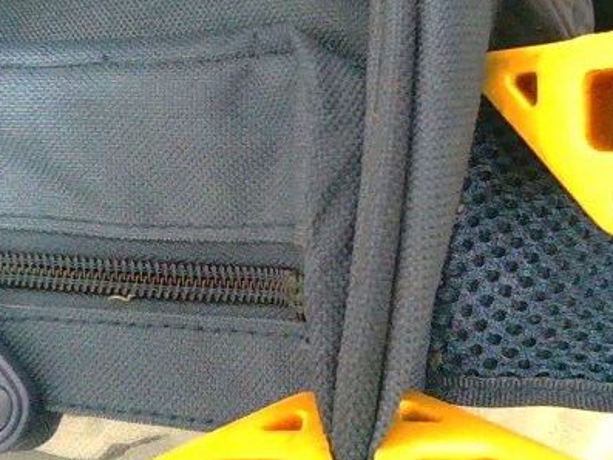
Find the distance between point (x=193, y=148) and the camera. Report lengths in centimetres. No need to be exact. 10 cm, roughly.
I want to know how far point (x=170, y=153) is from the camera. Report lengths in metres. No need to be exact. 0.11 m, roughly.
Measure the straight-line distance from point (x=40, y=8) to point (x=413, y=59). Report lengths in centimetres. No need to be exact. approx 8 cm
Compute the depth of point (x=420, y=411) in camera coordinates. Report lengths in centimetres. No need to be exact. 8 cm.
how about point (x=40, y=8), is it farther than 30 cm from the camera no
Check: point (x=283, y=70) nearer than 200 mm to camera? yes
